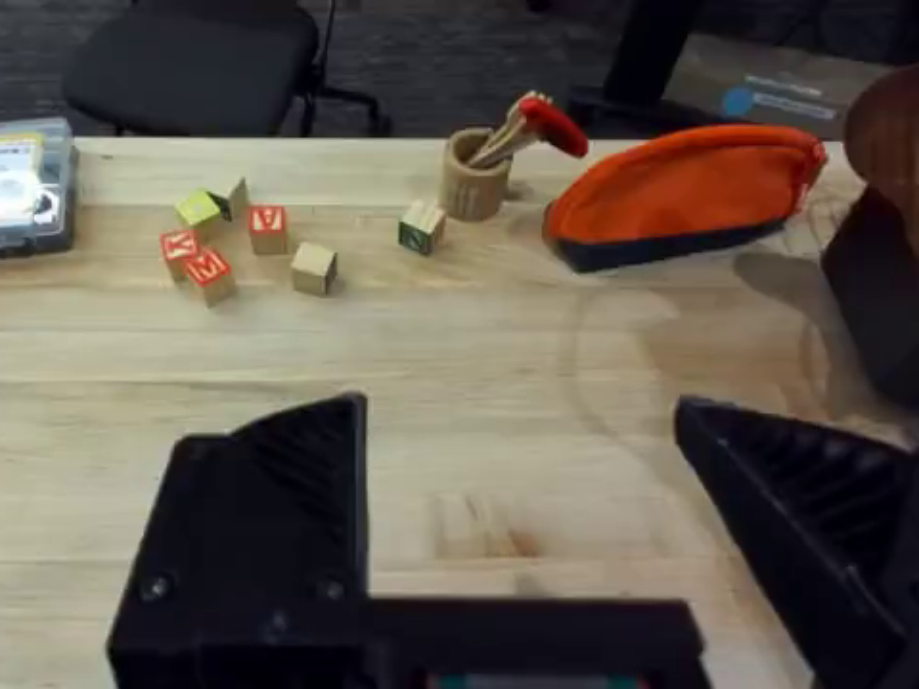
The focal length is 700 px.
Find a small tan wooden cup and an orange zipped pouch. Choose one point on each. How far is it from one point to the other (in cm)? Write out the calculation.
Small tan wooden cup: pixel (475, 177), depth ~ 58.5 cm
Orange zipped pouch: pixel (688, 188), depth ~ 57.4 cm
Offset in the image plane ~ 17.4 cm
Depth offset = 58.5 - 57.4 = 1.1 cm
Straight-line distance = sqrt(offset in the image plane**2 + depth offset**2) = sqrt(17.4**2 + 1.1**2) = 17.4 cm
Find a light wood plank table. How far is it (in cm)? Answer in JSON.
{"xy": [12, 441], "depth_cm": 52.2}
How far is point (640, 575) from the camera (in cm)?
47.4
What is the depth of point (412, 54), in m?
2.12
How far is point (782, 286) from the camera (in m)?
0.60
